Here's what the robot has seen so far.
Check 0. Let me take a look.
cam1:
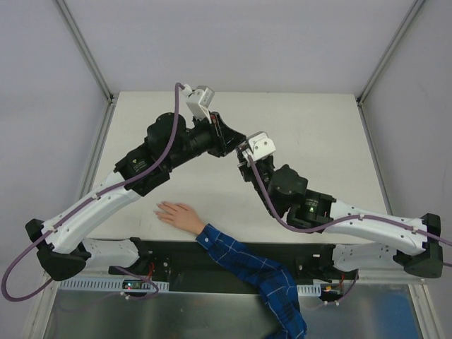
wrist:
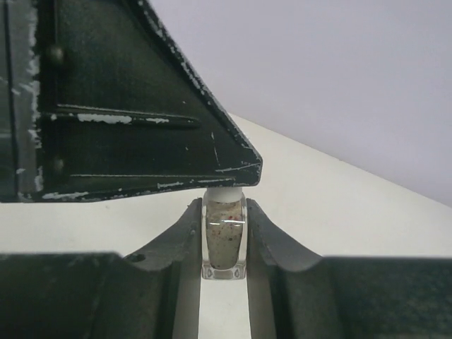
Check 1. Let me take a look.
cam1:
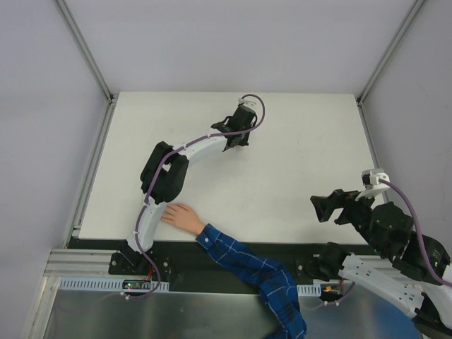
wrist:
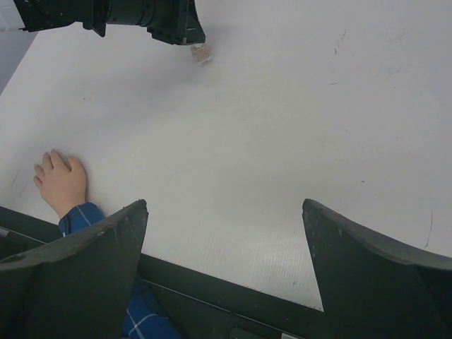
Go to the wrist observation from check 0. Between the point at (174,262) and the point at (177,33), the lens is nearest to the point at (174,262).
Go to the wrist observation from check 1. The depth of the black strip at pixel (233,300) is 37.8 cm.
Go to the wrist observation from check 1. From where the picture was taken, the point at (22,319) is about 6.3 cm away.
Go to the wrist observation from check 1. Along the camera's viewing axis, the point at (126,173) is 50.5 cm out.
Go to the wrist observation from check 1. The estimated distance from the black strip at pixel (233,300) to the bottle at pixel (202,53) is 44.4 cm.
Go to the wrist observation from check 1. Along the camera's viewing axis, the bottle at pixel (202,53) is 53.8 cm out.
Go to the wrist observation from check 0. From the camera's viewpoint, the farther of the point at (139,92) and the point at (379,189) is the point at (379,189).
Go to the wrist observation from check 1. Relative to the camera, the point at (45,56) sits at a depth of 71.9 cm.
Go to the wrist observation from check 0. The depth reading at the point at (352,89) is 62.0 cm.
